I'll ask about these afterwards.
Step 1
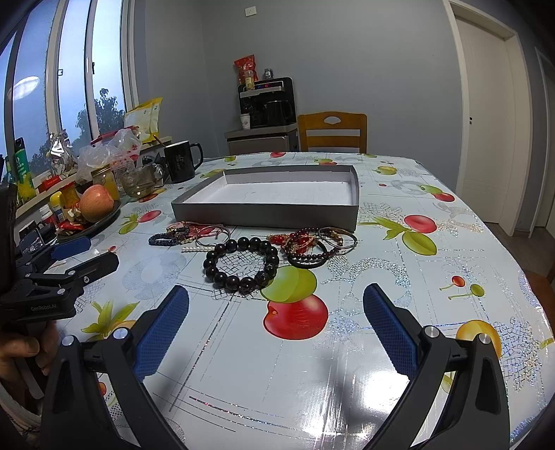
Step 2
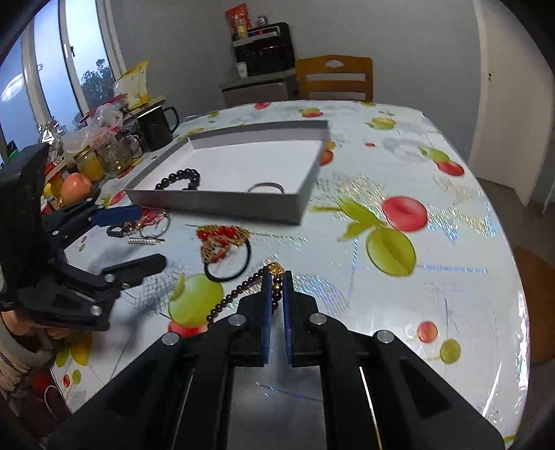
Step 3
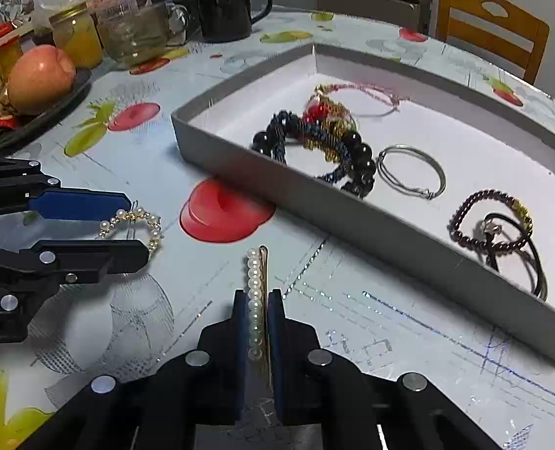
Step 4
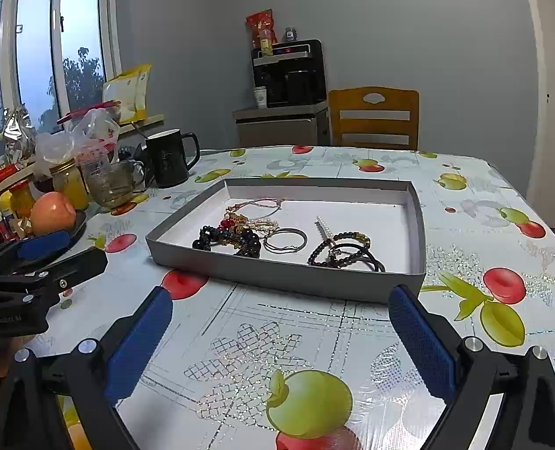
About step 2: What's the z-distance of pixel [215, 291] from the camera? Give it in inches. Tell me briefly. Somewhere near 6.6 in.
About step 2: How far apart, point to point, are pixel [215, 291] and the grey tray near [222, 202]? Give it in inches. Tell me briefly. Looks like 3.6 in.
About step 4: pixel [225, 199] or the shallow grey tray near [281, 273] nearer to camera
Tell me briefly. The shallow grey tray near [281, 273] is closer.
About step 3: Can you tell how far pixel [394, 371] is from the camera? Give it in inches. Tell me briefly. Its depth is about 4.5 in.
